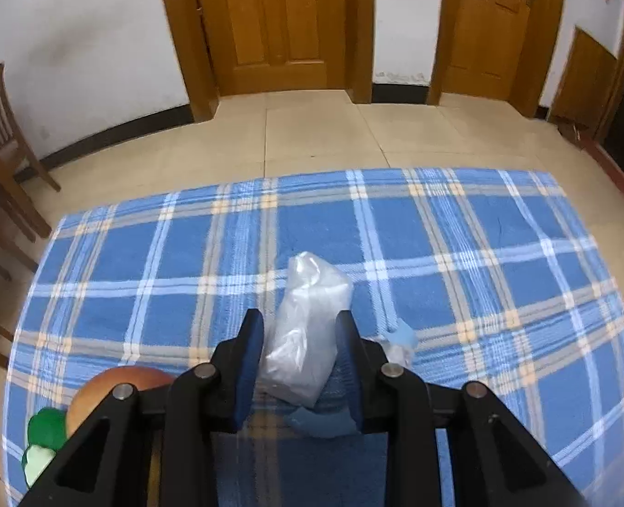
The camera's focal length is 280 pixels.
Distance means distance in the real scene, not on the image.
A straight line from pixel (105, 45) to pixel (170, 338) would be 1617 mm long.
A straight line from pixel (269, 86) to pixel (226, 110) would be 304 mm long.
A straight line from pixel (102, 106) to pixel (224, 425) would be 1814 mm long.
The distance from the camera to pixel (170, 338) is 145 mm.
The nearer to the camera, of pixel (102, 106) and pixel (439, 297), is pixel (439, 297).
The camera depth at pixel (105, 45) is 833 mm.
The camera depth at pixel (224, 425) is 64 mm.
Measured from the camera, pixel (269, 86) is 1473 mm away.
